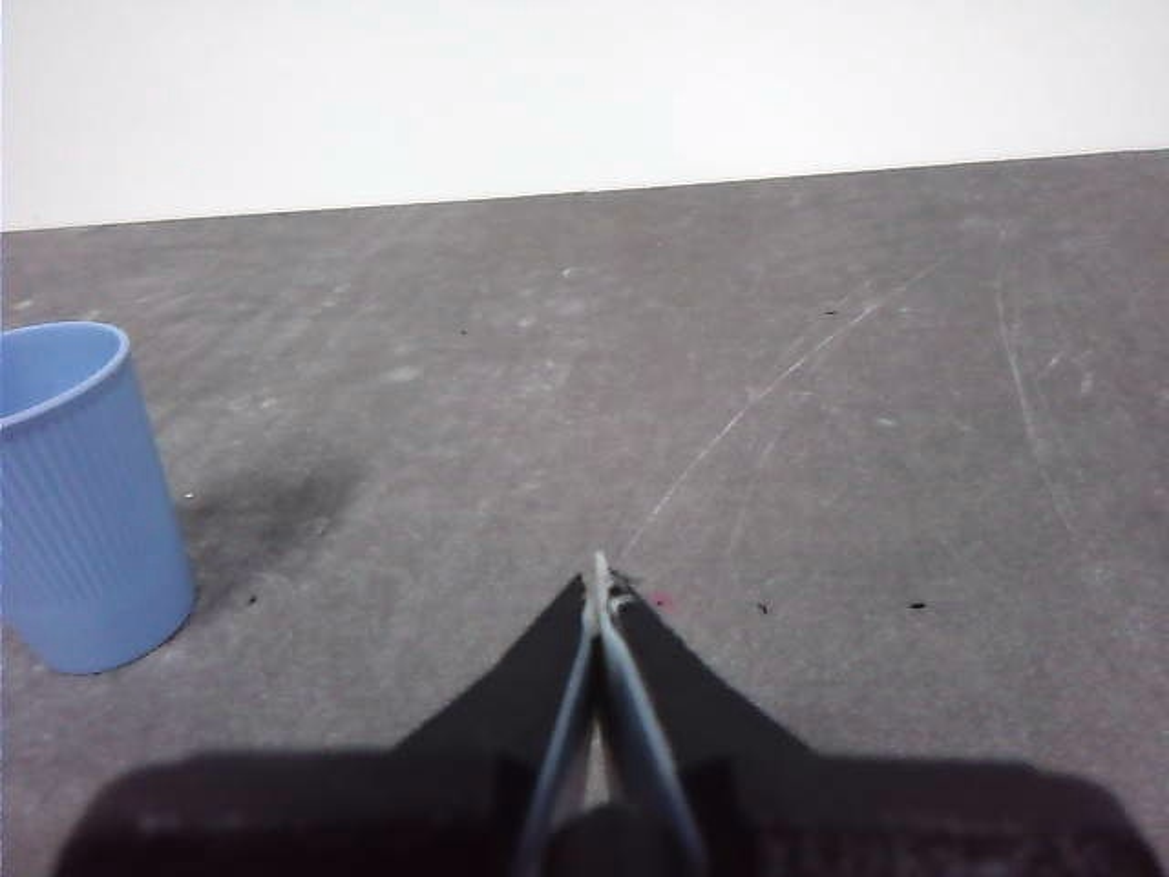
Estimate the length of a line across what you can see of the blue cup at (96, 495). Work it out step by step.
Actual span ~ 12.2 cm
Endpoints: (96, 324), (96, 671)
Apparent span = 671 - 324 = 347 px
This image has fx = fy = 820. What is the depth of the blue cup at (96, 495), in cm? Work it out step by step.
Depth = focal length * actual span / apparent span = 820 * 12.2 / 347 = 28.8 cm
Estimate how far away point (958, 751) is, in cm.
23.8
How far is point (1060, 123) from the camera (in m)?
0.673
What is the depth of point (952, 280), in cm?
50.4
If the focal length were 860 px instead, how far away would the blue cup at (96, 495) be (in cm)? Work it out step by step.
Depth = focal length * actual span / apparent span = 860 * 12.2 / 347 = 30.2 cm
